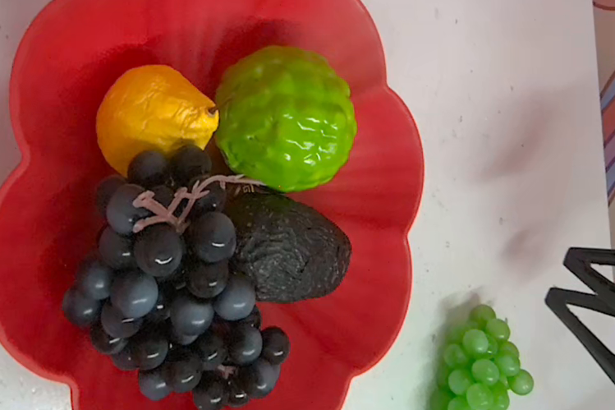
<question>Which direction should the yellow fruit at (153, 112) be nudged, right or left, to bring it sideways toward the dark avocado in the picture?
A. right
B. left</question>
<answer>A</answer>
<question>If you trim the photo inward from its left edge, which gets cut off first, the bumpy lime-green ball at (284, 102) or the yellow fruit at (153, 112)?
A. the yellow fruit
B. the bumpy lime-green ball</question>
<answer>A</answer>
<question>Compared with the bumpy lime-green ball, does the dark avocado have more room between it and the photo's top edge?
A. yes
B. no</question>
<answer>A</answer>
<question>When handing tools across in bottom-to-top image order, which of the yellow fruit at (153, 112) or the dark avocado passes over first?
A. the dark avocado
B. the yellow fruit</question>
<answer>A</answer>
<question>If the robot turned its wrist camera as little as possible so that the fruit bowl at (213, 2) ended up dead centre, would it turn left or right?
A. right
B. left</question>
<answer>B</answer>
